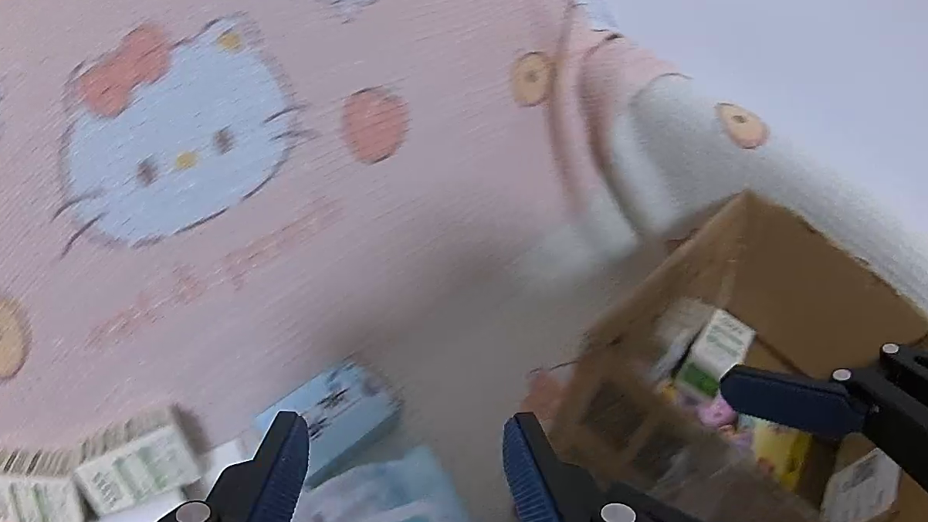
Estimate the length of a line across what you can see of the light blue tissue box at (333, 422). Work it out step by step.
True span: about 6.8 cm
Edge pixels: (304, 384), (357, 452)
Apparent span = sqrt((357 - 304)^2 + (452 - 384)^2) = 86 px
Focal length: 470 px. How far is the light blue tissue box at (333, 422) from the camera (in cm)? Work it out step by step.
Depth = focal length * true span / apparent span = 470 * 6.8 / 86 = 37.2 cm
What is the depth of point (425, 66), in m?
0.423
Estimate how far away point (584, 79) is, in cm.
46.0
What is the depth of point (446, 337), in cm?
46.6
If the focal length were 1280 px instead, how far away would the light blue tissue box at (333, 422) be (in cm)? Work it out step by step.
Depth = focal length * true span / apparent span = 1280 * 6.8 / 86 = 101.2 cm
